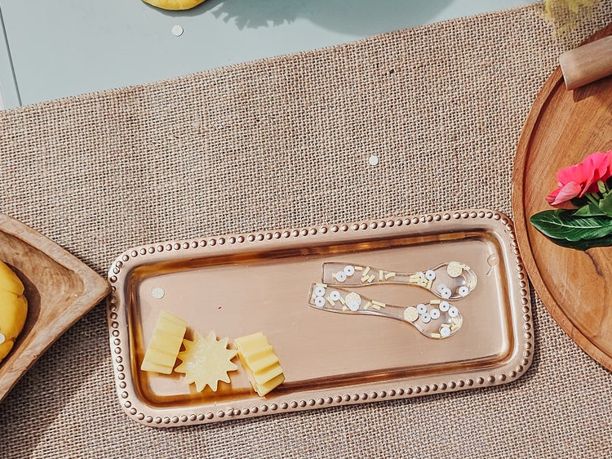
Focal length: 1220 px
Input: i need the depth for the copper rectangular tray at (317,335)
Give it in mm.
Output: Around 806 mm.
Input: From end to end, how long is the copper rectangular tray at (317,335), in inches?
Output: Around 11.0 in.
